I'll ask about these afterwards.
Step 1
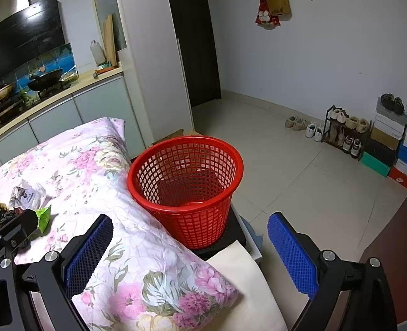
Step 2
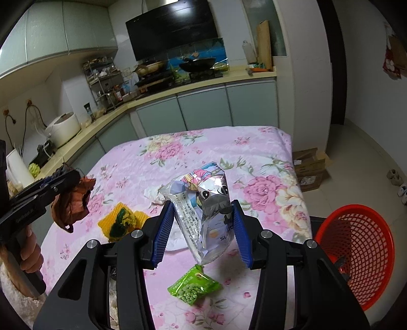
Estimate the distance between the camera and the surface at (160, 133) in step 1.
In camera coordinates, the surface at (160, 133) in step 1 has a depth of 1259 millimeters.

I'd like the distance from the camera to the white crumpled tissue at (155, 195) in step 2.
The white crumpled tissue at (155, 195) in step 2 has a depth from the camera of 301 millimeters.

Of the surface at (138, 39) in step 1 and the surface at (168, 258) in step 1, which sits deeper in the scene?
Between the surface at (138, 39) in step 1 and the surface at (168, 258) in step 1, the one lying at greater depth is the surface at (138, 39) in step 1.

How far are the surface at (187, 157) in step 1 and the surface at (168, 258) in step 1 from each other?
Taking depth into account, the surface at (187, 157) in step 1 and the surface at (168, 258) in step 1 are 267 millimeters apart.

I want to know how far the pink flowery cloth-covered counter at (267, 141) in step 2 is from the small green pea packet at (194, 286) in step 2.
The distance of the pink flowery cloth-covered counter at (267, 141) in step 2 from the small green pea packet at (194, 286) in step 2 is about 360 millimeters.

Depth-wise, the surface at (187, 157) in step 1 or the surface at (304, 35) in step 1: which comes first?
Checking the surface at (187, 157) in step 1 against the surface at (304, 35) in step 1, the one with less depth is the surface at (187, 157) in step 1.

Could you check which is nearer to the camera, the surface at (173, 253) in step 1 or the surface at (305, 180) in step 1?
Of the surface at (173, 253) in step 1 and the surface at (305, 180) in step 1, nearest the camera position is the surface at (173, 253) in step 1.

